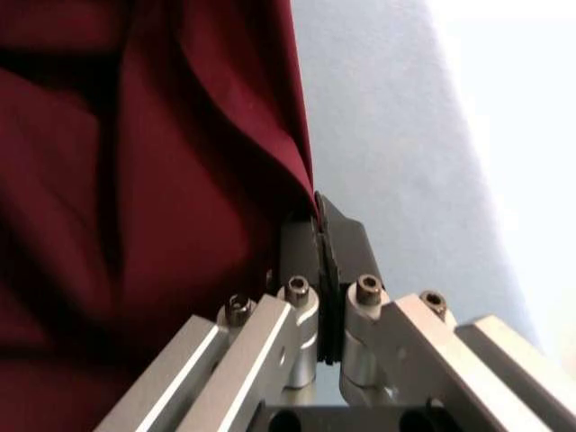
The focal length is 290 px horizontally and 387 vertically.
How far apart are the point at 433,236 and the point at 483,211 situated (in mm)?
63

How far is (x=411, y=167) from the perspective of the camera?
36.5 centimetres

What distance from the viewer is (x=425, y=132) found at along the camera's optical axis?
0.362m

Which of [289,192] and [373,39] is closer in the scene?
[289,192]

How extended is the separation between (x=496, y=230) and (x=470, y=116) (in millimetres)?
109

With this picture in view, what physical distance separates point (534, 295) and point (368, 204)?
211 millimetres

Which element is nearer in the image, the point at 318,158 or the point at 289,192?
the point at 289,192

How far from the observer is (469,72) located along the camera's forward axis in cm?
35.7

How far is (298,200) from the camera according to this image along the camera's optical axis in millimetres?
129

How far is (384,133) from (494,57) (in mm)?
147

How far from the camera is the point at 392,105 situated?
1.213 ft

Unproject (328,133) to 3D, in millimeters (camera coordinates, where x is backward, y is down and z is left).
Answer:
(-385, -82, -56)

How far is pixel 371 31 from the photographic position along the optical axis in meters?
0.374

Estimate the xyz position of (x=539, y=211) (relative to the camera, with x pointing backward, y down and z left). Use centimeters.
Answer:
(-35.0, -0.4, -30.8)

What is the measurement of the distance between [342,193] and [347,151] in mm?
42

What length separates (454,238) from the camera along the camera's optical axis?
1.167ft

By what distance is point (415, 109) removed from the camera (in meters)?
0.365

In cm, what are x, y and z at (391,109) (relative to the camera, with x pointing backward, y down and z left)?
(-37.0, -10.2, -13.5)

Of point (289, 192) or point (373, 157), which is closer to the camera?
point (289, 192)

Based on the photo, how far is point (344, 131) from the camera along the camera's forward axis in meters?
0.381

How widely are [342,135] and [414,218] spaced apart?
0.393 ft
